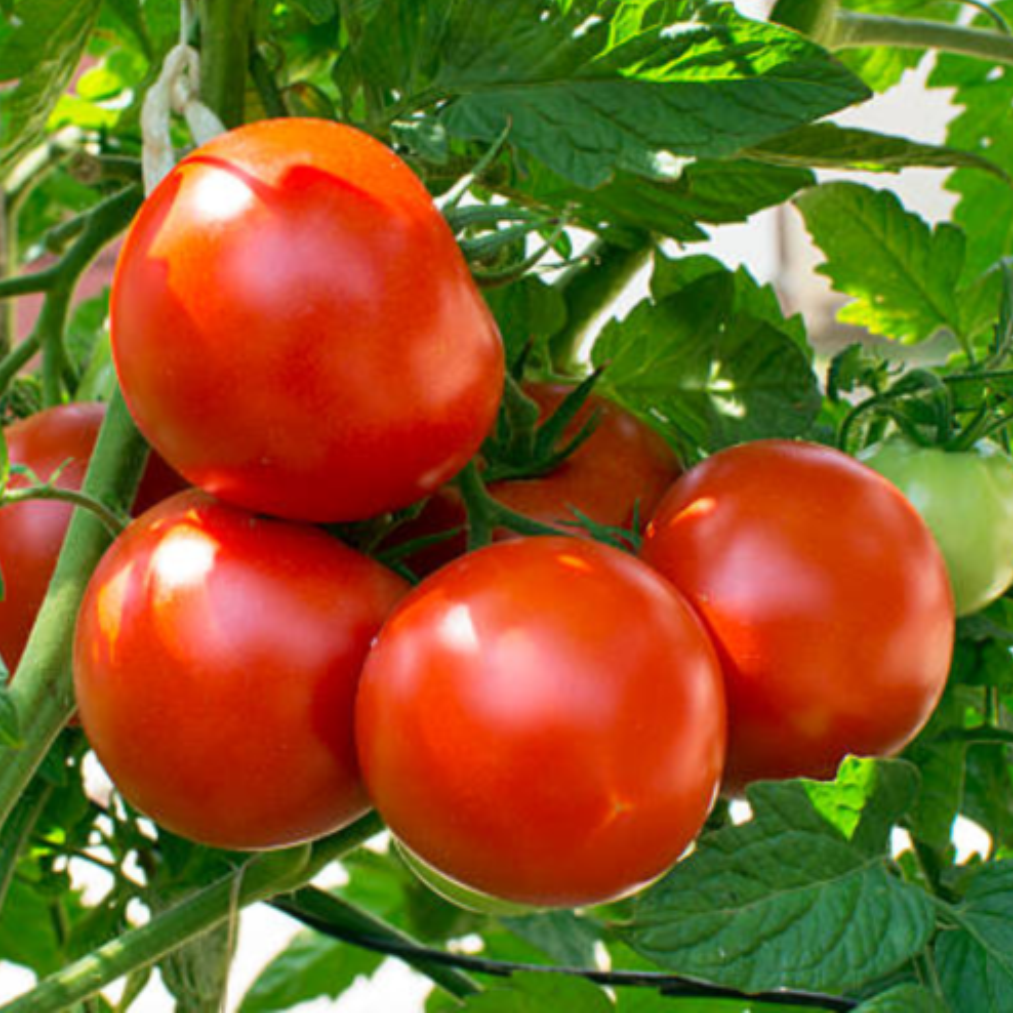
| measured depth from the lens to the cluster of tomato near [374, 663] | 395 mm |
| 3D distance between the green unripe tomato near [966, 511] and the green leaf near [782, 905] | 110 mm |
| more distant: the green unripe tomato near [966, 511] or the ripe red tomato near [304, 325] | The green unripe tomato |
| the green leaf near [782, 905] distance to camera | 417 mm |
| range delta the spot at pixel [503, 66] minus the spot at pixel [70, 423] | -68 mm |
